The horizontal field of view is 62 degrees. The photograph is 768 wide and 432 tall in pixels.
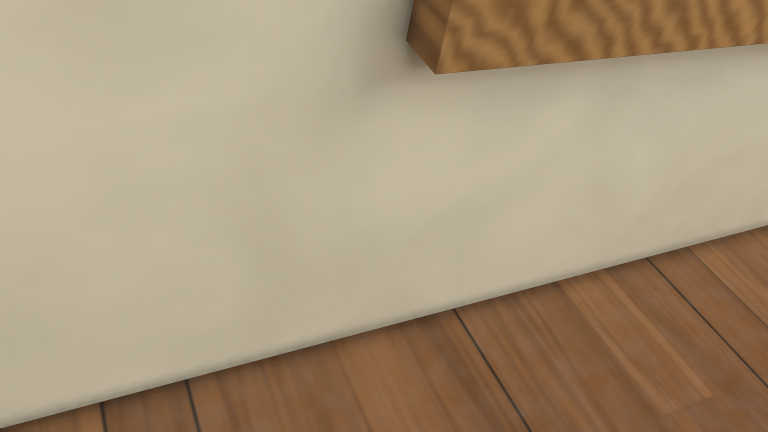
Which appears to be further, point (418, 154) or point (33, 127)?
point (418, 154)

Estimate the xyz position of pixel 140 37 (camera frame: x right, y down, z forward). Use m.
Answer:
(-0.245, -0.180, 0.646)

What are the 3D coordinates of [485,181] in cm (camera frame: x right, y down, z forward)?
(16.5, -5.6, 103.9)

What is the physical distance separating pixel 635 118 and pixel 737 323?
1.920ft

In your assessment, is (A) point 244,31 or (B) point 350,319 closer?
(A) point 244,31

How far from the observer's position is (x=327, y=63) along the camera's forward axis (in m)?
0.759

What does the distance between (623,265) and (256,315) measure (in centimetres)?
85.9

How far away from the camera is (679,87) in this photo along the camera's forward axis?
1084mm

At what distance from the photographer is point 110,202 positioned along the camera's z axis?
0.766 meters

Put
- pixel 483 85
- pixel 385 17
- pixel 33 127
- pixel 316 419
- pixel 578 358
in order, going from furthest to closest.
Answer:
pixel 578 358 > pixel 316 419 > pixel 483 85 > pixel 385 17 > pixel 33 127

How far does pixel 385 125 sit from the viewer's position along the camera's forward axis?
86.5 cm

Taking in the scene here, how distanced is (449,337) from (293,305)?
0.332m

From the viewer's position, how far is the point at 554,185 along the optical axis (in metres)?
1.128

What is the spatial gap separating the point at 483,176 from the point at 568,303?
45.4 cm

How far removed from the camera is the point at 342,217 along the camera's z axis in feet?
3.132

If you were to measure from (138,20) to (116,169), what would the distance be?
7.34 inches

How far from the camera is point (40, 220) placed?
0.742 m

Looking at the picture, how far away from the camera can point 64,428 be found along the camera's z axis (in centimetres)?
97.5

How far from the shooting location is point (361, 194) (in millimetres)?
938

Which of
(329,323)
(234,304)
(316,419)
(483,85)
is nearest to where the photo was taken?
(483,85)

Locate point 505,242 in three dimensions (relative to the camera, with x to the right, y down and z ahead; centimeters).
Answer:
(22.5, 4.9, 118.8)

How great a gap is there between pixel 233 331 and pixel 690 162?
3.050 feet

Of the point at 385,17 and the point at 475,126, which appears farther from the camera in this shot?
the point at 475,126
